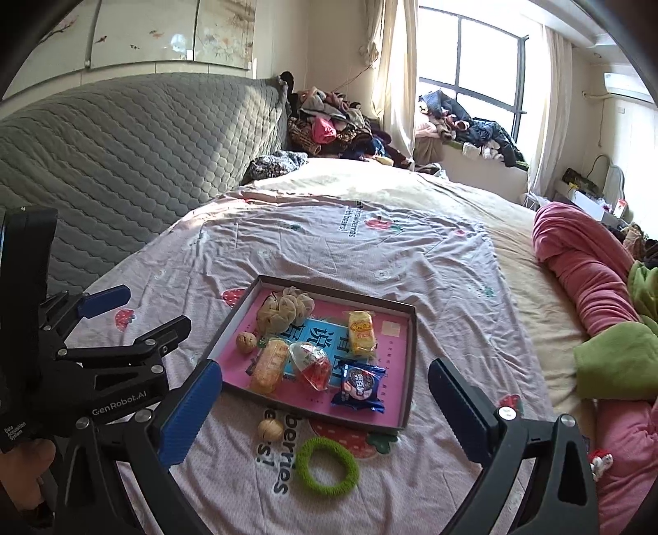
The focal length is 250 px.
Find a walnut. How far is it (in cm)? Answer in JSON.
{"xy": [245, 342], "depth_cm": 36.9}
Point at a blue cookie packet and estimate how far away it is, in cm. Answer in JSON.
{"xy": [359, 385], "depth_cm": 32.0}
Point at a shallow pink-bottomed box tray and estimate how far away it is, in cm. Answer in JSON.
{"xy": [404, 350], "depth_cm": 39.3}
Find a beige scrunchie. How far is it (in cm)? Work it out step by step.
Location: (284, 311)
Edges: (256, 322), (310, 297)
Apparent span = sqrt((310 - 256)^2 + (322 - 297)^2) = 60 px
True span ≈ 10.1 cm
Distance from the camera = focal length * true span / apparent span = 250 * 10.1 / 60 = 42.1 cm
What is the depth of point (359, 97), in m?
1.921
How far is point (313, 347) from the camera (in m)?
0.336
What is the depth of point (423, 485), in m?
0.223
